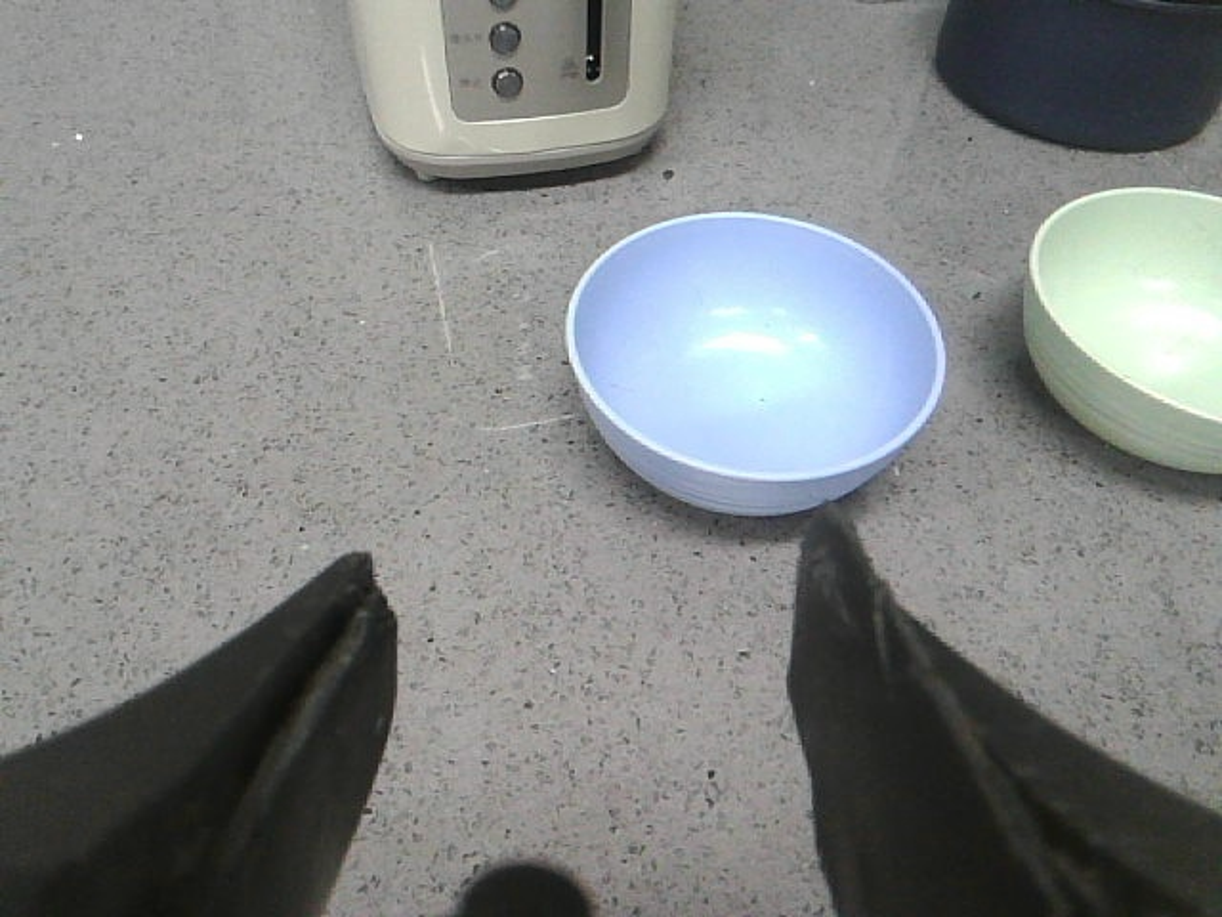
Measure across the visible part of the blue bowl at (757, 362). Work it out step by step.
Actual span: about 13.1 cm
Edge pixels: (591, 416), (923, 300)
Span in pixels = sqrt((923 - 591)^2 + (416 - 300)^2) = 352 px
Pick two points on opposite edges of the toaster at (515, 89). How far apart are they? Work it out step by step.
Actual span: about 14.3 cm
Edge pixels: (365, 89), (667, 89)
Span in pixels = 667 - 365 = 302 px
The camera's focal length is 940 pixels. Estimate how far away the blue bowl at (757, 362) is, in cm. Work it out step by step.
Distance = focal length * actual span / span in pixels = 940 * 13.1 / 352 = 35.0 cm
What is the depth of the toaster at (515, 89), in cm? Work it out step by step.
Distance = focal length * actual span / span in pixels = 940 * 14.3 / 302 = 44.5 cm
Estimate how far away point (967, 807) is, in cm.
7.3
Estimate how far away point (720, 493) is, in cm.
30.6
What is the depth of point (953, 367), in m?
0.40
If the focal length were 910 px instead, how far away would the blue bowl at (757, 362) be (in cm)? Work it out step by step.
Distance = focal length * actual span / span in pixels = 910 * 13.1 / 352 = 33.9 cm
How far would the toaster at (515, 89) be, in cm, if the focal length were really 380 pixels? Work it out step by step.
Distance = focal length * actual span / span in pixels = 380 * 14.3 / 302 = 18.0 cm
